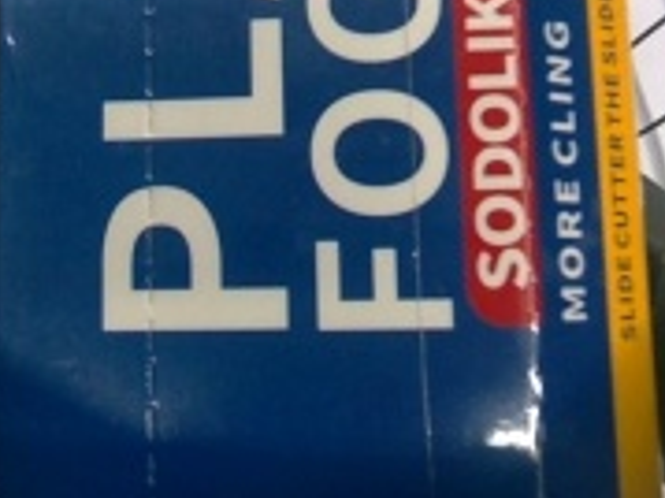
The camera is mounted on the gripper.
<question>How much distance separates the camera from the box @ (299, 224)?</question>
<answer>0.072 meters</answer>
<question>How much distance separates the camera from the point at (544, 250)?</question>
<answer>0.073 meters</answer>
<question>How much distance separates the camera from the point at (39, 395)?</question>
<answer>0.070 meters</answer>
<question>How much distance separates the camera from the point at (547, 432)?</question>
<answer>0.072 meters</answer>
<question>How much distance separates the camera from the point at (551, 124)?</question>
<answer>0.074 meters</answer>
